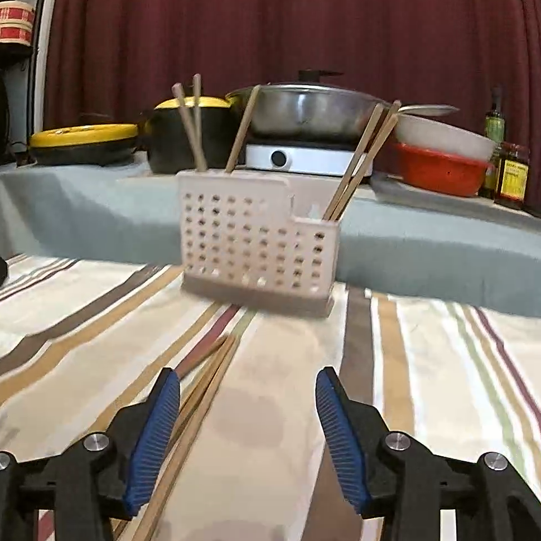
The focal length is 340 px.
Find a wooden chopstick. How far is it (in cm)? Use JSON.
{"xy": [333, 203], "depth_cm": 32.0}
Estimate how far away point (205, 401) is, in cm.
24.4
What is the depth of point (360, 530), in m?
0.14
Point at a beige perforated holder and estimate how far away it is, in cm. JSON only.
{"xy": [246, 249], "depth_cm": 37.3}
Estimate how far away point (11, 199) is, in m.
0.70
